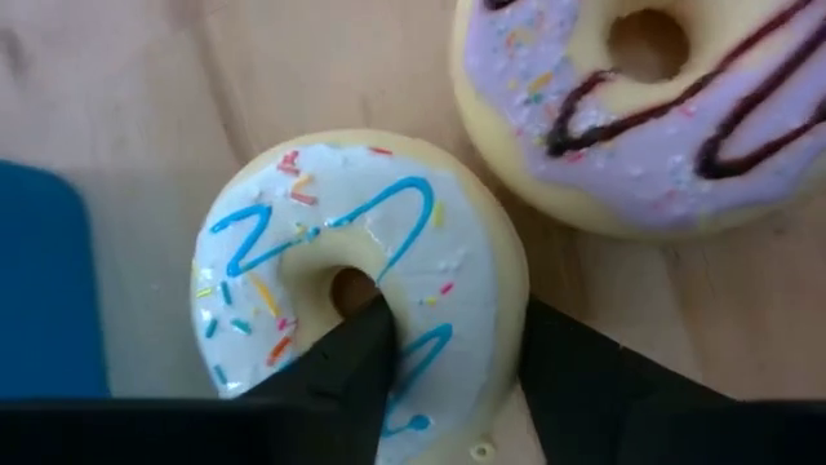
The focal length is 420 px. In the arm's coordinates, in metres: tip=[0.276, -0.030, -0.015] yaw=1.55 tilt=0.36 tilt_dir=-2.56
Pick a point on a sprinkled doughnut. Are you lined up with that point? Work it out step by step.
Sprinkled doughnut: at (356, 199)
Where the gripper would land: (455, 309)
Offset right in the picture ≈ -0.016 m
Offset up in the picture ≈ 0.028 m
Picture right, in the arm's axes = (cos(yaw), sin(yaw)) = (cos(1.55), sin(1.55)) = (0.021, 1.000)
Picture up, in the arm's axes = (-sin(yaw), cos(yaw)) = (-1.000, 0.021)
Move = offset right × picture right + offset up × picture up = -0.016 × (0.021, 1.000) + 0.028 × (-1.000, 0.021) = (-0.028, -0.015) m
Goal = tip + move = (0.276, -0.030) + (-0.028, -0.015) = (0.248, -0.045) m
Length of the move = √((-0.028)² + (-0.015)²) = 0.032 m
Lined up (within 0.02 m)? 0.032 ≥ 0.02, so no
